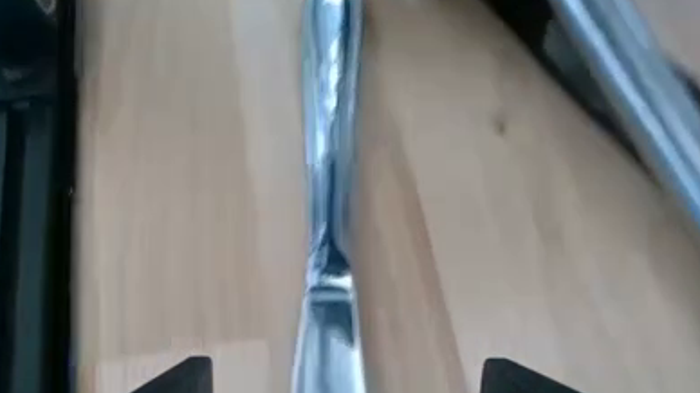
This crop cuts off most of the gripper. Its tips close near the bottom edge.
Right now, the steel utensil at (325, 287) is 0.047 metres from the gripper tips.
